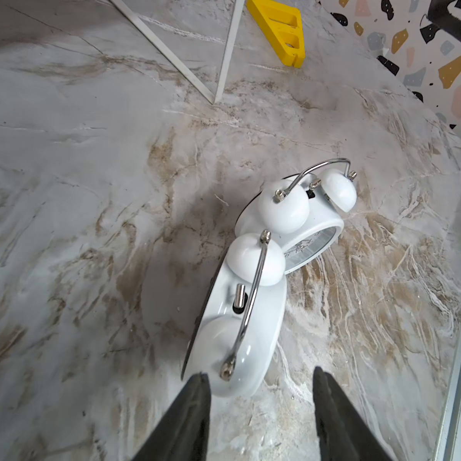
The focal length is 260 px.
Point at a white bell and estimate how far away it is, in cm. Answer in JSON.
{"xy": [284, 216], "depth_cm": 16.9}
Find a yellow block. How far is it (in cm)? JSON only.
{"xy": [276, 18], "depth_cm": 43.2}
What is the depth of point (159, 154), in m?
0.258
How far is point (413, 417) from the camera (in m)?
0.252
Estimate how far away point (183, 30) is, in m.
0.341
